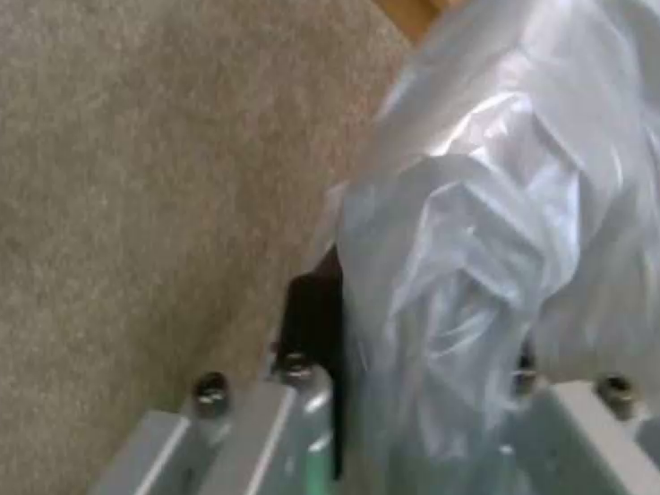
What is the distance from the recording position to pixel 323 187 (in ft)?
1.27

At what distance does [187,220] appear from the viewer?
0.34 m

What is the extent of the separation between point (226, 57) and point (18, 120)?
0.514 feet

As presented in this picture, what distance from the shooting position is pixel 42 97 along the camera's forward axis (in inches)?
12.71

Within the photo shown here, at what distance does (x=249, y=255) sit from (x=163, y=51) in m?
0.14

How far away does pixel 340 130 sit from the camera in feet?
1.32

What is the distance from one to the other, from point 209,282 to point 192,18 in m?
0.17

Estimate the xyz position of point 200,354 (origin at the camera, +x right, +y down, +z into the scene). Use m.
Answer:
(-0.097, 0.060, 0.330)

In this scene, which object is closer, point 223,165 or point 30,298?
point 30,298

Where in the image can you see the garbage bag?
(524, 209)

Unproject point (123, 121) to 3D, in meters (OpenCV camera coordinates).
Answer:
(-0.159, -0.073, 0.341)

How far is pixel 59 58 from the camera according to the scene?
0.33m

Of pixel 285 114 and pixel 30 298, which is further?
pixel 285 114

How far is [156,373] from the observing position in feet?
1.04

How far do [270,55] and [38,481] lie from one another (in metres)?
0.30

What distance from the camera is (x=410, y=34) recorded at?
1.436ft

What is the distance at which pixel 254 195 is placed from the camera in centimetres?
36.7
